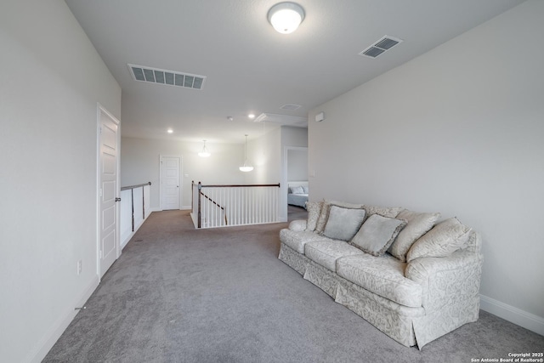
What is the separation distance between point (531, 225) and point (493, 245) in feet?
1.11

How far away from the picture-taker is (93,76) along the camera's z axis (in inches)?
103

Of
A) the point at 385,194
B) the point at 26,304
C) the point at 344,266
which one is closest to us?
the point at 26,304

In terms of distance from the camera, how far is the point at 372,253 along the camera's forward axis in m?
2.33

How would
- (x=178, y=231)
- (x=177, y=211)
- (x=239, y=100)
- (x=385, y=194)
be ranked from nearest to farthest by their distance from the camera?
1. (x=385, y=194)
2. (x=239, y=100)
3. (x=178, y=231)
4. (x=177, y=211)

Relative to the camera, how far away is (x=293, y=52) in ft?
8.88

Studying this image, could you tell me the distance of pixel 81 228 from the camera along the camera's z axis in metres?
2.27

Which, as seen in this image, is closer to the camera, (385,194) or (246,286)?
(246,286)

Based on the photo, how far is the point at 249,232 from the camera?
519 cm

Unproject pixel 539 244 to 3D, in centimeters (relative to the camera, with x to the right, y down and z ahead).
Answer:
(221, 52, 188)

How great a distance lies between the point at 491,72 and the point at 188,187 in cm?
885

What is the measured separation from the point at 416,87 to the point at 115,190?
14.2 feet

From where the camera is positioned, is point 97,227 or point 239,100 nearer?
point 97,227

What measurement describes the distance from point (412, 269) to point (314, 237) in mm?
1326

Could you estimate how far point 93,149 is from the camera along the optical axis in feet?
8.54

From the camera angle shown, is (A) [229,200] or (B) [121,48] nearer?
(B) [121,48]

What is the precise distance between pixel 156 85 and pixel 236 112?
1.84 metres

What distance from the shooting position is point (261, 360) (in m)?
1.56

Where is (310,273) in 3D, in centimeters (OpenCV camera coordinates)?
(46, 110, 273)

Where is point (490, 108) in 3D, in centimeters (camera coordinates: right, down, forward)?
(207, -69, 216)

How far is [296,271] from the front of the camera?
3029 mm

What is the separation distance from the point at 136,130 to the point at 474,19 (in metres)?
7.78

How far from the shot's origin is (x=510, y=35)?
204 cm
